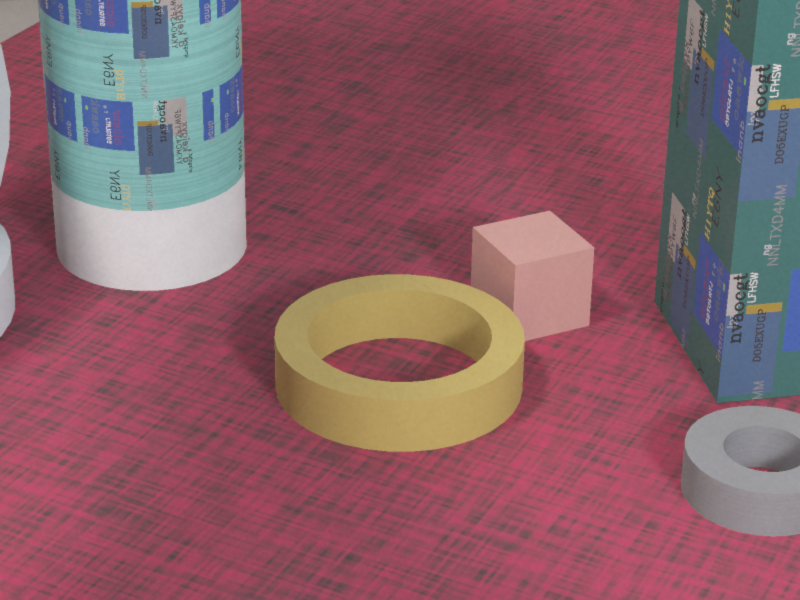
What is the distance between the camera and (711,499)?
2.590ft

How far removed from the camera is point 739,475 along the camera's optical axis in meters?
0.79

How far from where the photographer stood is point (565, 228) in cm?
91.8

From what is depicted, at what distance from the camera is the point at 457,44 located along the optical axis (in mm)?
1201

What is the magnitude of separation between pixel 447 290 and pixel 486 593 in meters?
0.18

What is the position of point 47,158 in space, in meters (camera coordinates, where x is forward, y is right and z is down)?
(1.062, -0.178, -0.071)

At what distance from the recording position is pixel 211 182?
3.058 ft

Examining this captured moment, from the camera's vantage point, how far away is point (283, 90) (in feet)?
3.74

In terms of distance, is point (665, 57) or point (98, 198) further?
point (665, 57)

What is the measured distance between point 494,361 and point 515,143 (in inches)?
10.31

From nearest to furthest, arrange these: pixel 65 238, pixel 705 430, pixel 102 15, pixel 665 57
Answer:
1. pixel 705 430
2. pixel 102 15
3. pixel 65 238
4. pixel 665 57

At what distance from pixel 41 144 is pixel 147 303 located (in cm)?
17.9

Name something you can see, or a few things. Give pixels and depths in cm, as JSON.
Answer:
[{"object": "cube", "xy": [535, 271], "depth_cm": 89.4}]

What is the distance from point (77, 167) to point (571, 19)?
0.41 m

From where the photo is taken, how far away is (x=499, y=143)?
1085mm

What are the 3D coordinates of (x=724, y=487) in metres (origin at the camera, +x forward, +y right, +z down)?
(0.783, 0.121, 0.070)

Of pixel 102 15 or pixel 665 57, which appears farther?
pixel 665 57

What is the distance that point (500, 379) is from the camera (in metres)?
0.84
